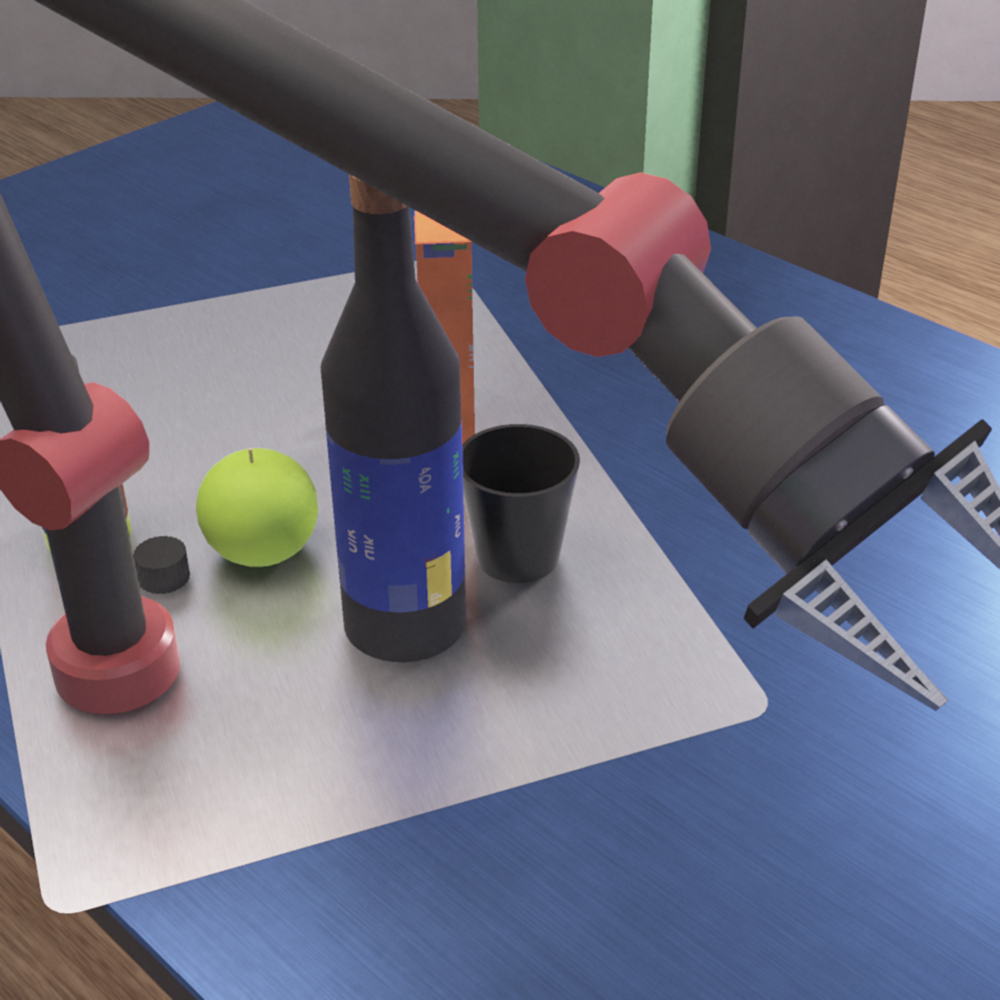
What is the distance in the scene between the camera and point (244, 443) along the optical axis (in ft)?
3.617

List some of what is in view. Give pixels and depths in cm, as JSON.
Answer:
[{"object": "cup", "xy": [521, 520], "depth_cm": 93.7}]

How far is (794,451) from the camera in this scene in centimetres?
57.1

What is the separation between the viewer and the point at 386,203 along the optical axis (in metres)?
0.764

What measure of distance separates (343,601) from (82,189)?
68.1 centimetres

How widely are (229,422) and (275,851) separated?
1.329 ft

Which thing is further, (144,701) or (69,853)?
(144,701)

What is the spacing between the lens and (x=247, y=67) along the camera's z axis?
63.2cm

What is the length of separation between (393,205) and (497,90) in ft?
4.510

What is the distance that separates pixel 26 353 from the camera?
2.523 feet

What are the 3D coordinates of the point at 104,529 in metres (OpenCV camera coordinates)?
(-0.213, 0.016, 0.828)

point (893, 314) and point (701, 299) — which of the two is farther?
point (893, 314)

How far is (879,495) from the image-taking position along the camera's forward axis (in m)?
0.583

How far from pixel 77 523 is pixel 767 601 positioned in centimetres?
40.6

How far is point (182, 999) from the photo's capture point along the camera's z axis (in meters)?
0.757

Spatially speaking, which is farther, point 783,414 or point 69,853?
point 69,853

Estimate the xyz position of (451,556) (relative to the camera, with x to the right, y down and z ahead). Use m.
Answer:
(-0.028, 0.033, 0.892)

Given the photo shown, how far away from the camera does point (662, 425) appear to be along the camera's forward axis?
1.118 meters
